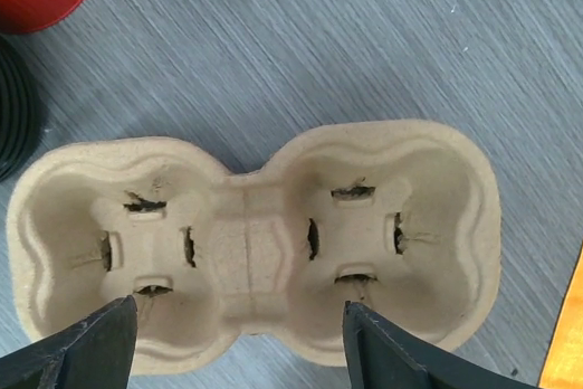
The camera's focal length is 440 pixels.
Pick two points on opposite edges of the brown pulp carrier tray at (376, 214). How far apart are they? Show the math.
Physical size ~ 21.4 cm
Edge pixels: (11, 267), (499, 233)
Apparent size = sqrt((499 - 11)**2 + (267 - 233)**2) = 489 px
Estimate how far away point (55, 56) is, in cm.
24.0
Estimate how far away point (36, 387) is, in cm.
7.9
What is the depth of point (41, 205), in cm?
19.2
